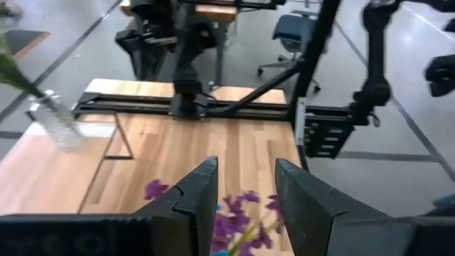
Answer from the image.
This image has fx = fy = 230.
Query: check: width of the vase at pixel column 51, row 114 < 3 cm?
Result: no
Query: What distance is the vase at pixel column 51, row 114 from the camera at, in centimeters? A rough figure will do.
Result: roughly 44 cm
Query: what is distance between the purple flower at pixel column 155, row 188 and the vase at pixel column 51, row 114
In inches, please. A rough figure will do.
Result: roughly 11 in
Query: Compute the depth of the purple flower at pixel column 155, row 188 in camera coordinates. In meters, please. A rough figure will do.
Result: roughly 0.61 m
